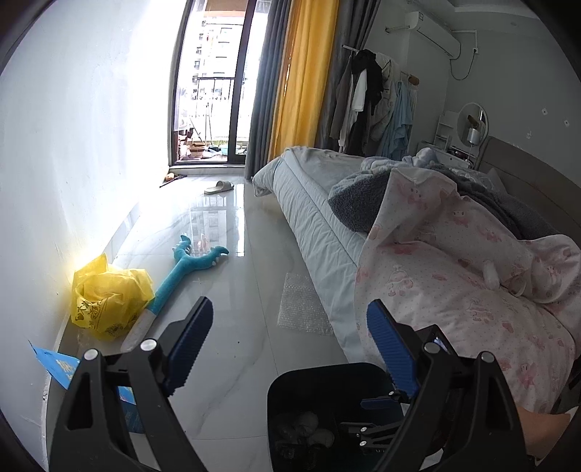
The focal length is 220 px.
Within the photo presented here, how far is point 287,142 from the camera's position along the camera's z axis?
1.766 m

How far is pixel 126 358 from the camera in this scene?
0.063 metres

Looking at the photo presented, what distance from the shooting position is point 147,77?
0.933 m

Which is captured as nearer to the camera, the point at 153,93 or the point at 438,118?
the point at 153,93

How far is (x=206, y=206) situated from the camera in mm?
1376

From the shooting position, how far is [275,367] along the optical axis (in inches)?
23.09

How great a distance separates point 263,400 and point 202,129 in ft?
9.276

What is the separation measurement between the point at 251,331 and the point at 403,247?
0.534 meters

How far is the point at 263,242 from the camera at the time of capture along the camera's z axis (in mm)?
1121

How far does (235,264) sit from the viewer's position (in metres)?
0.956

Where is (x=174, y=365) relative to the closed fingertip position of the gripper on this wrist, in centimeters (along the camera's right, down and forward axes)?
(-4.3, 1.2, -6.4)

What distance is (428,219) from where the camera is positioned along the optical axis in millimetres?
392

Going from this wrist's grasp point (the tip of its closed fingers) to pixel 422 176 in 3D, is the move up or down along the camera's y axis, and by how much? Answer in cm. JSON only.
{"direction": "up", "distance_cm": 16.0}

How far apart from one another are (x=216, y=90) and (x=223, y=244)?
2166mm

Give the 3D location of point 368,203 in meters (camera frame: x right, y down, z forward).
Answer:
(0.149, -0.069, 0.397)

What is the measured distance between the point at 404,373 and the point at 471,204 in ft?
1.780

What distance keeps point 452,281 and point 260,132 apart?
1.719 metres

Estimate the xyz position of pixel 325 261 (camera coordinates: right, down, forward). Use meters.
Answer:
(0.095, 0.053, 0.565)

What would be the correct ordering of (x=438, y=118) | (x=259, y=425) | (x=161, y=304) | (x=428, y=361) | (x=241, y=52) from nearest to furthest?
(x=428, y=361), (x=259, y=425), (x=161, y=304), (x=241, y=52), (x=438, y=118)

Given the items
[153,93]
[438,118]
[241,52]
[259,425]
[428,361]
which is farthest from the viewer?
[438,118]

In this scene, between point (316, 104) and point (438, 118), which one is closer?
point (316, 104)

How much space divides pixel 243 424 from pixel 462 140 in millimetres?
2981

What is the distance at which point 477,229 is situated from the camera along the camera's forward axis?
36.9 centimetres

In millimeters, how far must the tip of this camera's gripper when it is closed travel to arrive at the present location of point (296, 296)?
734

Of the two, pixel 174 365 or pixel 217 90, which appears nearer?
pixel 174 365

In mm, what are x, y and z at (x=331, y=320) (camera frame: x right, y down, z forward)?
(107, 199, 531)

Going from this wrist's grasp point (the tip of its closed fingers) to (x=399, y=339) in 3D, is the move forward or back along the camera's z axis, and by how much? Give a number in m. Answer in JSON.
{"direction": "back", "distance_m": 0.052}
